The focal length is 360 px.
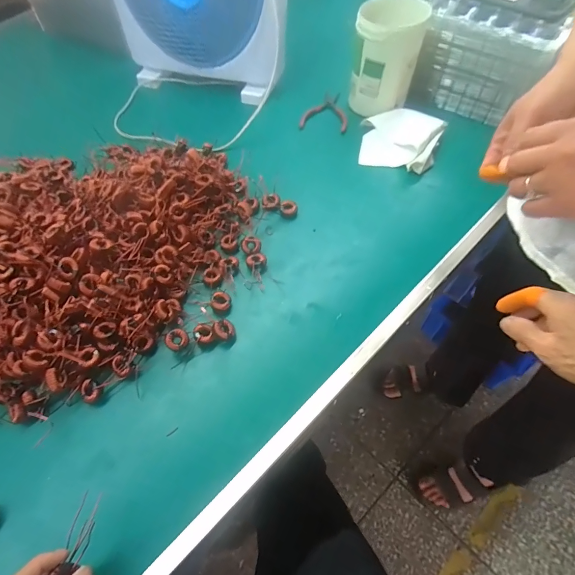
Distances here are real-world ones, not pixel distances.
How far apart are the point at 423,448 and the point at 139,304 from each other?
37.72 inches

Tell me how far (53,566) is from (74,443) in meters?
0.13

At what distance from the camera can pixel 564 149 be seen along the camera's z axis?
1.027ft

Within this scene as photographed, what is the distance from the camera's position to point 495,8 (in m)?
0.64

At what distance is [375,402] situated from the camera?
1095 millimetres

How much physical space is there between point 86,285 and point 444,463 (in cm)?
104.7

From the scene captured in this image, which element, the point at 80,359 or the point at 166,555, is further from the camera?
the point at 80,359

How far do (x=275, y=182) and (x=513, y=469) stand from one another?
2.706 feet

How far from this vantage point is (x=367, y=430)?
3.473 feet

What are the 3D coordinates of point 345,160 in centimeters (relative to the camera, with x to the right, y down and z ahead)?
(9.2, -20.5, 63.4)

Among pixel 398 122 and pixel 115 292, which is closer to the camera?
pixel 115 292

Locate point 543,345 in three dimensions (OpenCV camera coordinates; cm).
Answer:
(23.4, 5.6, 35.1)

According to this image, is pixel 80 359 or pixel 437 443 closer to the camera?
pixel 80 359

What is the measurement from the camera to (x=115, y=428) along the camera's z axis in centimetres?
38.0

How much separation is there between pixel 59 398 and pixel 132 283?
0.16 metres

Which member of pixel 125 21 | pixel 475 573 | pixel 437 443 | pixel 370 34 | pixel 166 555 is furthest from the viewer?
pixel 437 443

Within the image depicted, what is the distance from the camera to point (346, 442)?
40.89 inches

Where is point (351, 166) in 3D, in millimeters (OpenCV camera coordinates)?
(100, -192, 625)

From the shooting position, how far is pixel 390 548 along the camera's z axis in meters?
0.89

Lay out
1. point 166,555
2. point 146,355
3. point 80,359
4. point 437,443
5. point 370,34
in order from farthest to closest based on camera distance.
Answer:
point 437,443
point 370,34
point 146,355
point 80,359
point 166,555

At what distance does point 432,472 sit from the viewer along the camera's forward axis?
101.9 centimetres

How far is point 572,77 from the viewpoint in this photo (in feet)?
1.29

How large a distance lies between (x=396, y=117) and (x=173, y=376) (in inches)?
21.54
